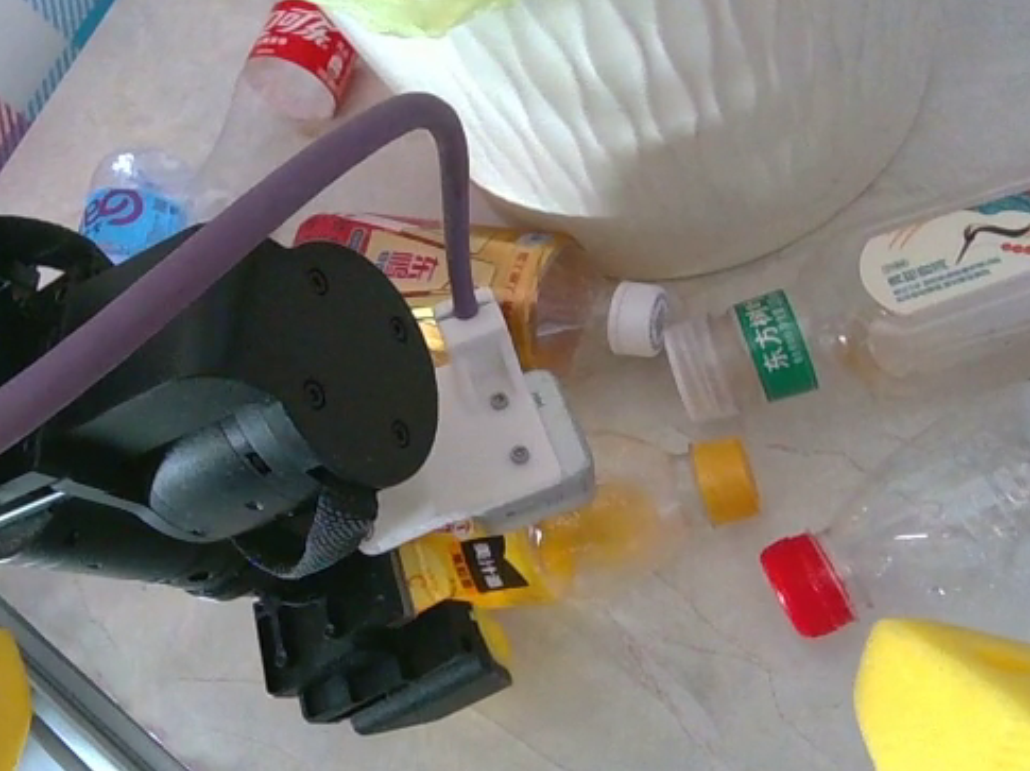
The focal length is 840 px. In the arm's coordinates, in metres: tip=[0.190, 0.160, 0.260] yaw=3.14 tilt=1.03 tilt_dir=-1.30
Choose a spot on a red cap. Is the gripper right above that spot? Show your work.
Red cap: at (797, 563)
Going straight down, the gripper lands at: (739, 769)
Error right in the image ≈ 0.034 m
Error up in the image ≈ 0.058 m
Image right, in the arm's axes = (cos(yaw), sin(yaw)) = (cos(3.14), sin(3.14)) = (-1.000, 0.002)
Image up, in the arm's axes = (-sin(yaw), cos(yaw)) = (-0.002, -1.000)
Move = error right × image right + error up × image up = 0.034 × (-1.000, 0.002) + 0.058 × (-0.002, -1.000) = (-0.034, -0.058) m
Target = tip + move = (0.190, 0.160) + (-0.034, -0.058) = (0.156, 0.102) m
Distance to move = √((-0.034)² + (-0.058)²) = 0.067 m
Lined up (within 0.02 m)? 0.067 ≥ 0.02, so no
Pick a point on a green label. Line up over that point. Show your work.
Green label: at (771, 334)
Going straight down, the gripper lands at: (739, 769)
Error right in the image ≈ 0.043 m
Error up in the image ≈ 0.138 m
Image right, in the arm's axes = (cos(yaw), sin(yaw)) = (cos(3.14), sin(3.14)) = (-1.000, 0.002)
Image up, in the arm's axes = (-sin(yaw), cos(yaw)) = (-0.002, -1.000)
Move = error right × image right + error up × image up = 0.043 × (-1.000, 0.002) + 0.138 × (-0.002, -1.000) = (-0.043, -0.138) m
Target = tip + move = (0.190, 0.160) + (-0.043, -0.138) = (0.147, 0.022) m
Distance to move = √((-0.043)² + (-0.138)²) = 0.145 m
Lined up already (within 0.02 m)? 0.145 ≥ 0.02, so no
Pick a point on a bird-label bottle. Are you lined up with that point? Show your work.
Bird-label bottle: at (984, 296)
Going straight down, the gripper lands at: (739, 769)
Error right in the image ≈ 0.108 m
Error up in the image ≈ 0.131 m
Image right, in the arm's axes = (cos(yaw), sin(yaw)) = (cos(3.14), sin(3.14)) = (-1.000, 0.002)
Image up, in the arm's axes = (-sin(yaw), cos(yaw)) = (-0.002, -1.000)
Move = error right × image right + error up × image up = 0.108 × (-1.000, 0.002) + 0.131 × (-0.002, -1.000) = (-0.108, -0.131) m
Target = tip + move = (0.190, 0.160) + (-0.108, -0.131) = (0.082, 0.029) m
Distance to move = √((-0.108)² + (-0.131)²) = 0.170 m
Lined up (within 0.02 m)? 0.170 ≥ 0.02, so no
